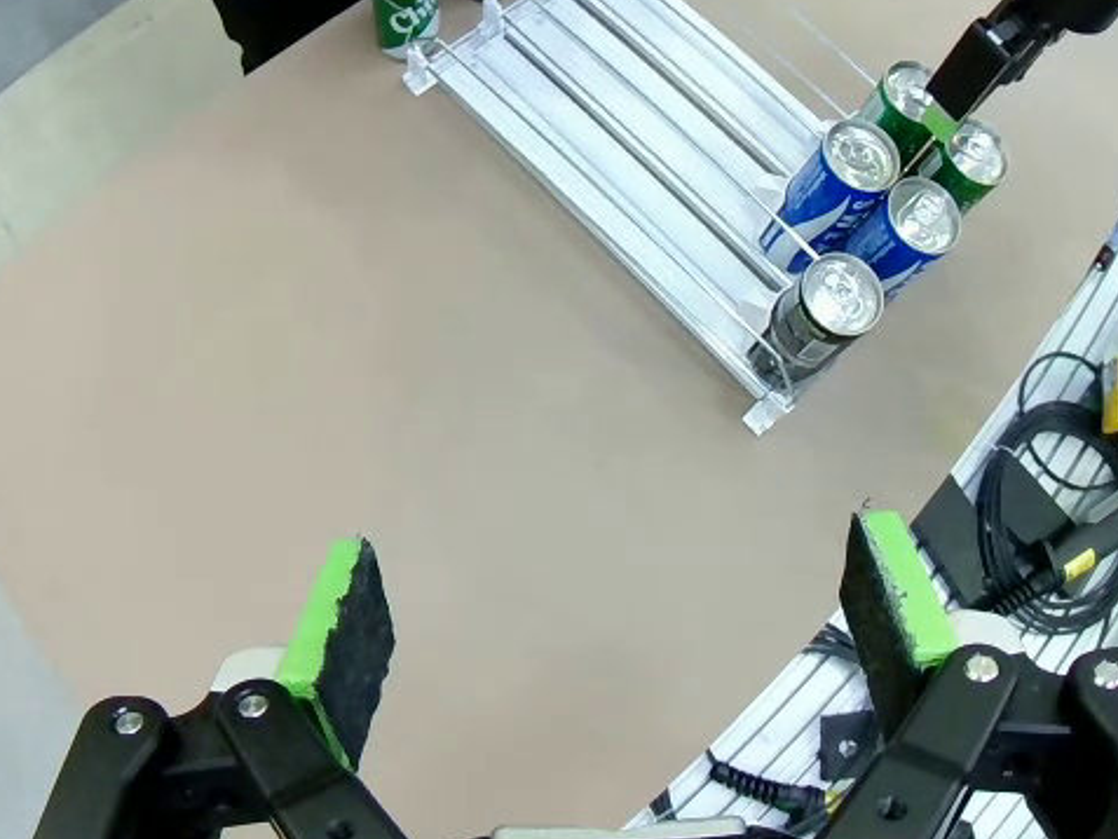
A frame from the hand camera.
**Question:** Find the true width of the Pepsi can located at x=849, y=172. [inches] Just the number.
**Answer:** 2.0

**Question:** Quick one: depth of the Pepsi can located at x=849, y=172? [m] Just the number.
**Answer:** 0.491

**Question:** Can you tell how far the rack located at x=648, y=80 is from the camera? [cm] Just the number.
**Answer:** 66.2

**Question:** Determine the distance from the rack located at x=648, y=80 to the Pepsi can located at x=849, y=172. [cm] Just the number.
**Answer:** 22.4

